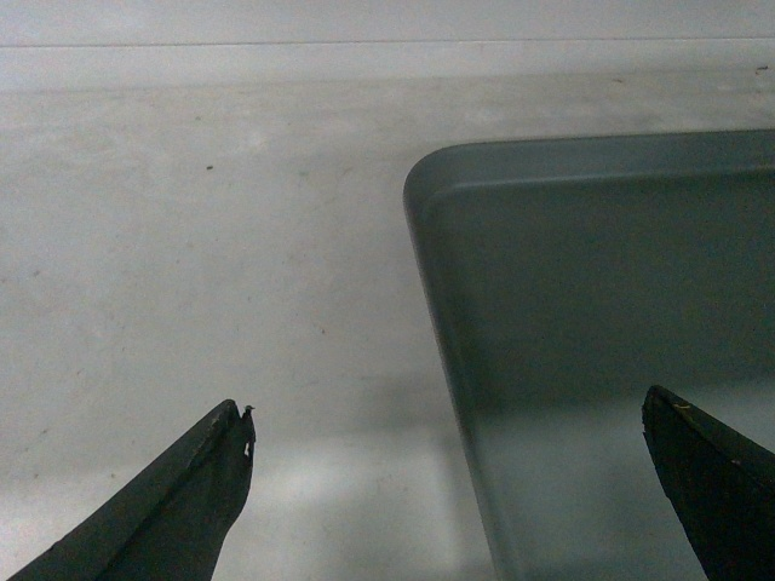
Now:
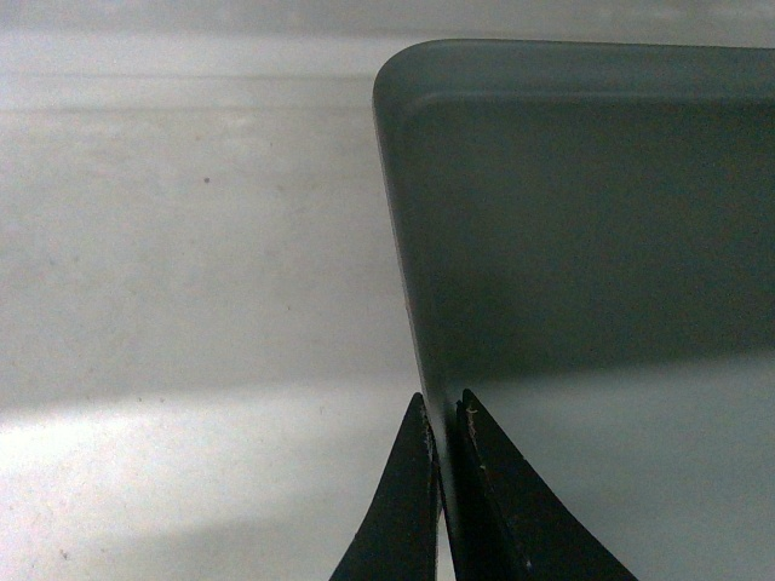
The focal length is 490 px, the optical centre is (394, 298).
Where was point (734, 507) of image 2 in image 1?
out of view
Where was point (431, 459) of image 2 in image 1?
on the gripper
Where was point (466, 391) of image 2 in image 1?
on the gripper
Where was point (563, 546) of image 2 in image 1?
on the gripper
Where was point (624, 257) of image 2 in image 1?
out of view
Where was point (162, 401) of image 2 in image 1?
hidden
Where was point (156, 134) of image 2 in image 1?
[147, 115]
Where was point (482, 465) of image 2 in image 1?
on the gripper
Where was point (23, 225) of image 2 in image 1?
out of view
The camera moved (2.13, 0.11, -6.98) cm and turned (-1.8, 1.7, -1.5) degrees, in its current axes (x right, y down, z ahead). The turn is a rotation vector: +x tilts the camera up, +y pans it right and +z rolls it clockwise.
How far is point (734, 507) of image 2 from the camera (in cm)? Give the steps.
In image 1: out of view, so can't triangulate
Depth: about 10.2 cm
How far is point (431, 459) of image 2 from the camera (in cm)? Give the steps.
In image 1: it moves with the camera, so can't triangulate
Depth: about 7.8 cm
